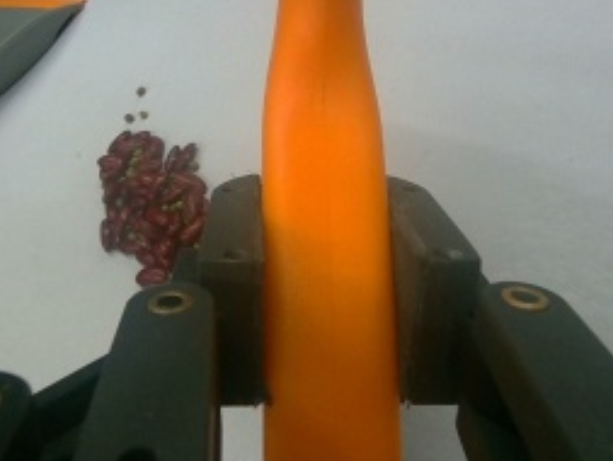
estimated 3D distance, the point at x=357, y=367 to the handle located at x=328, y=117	3.9 cm
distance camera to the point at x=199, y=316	7.0 cm
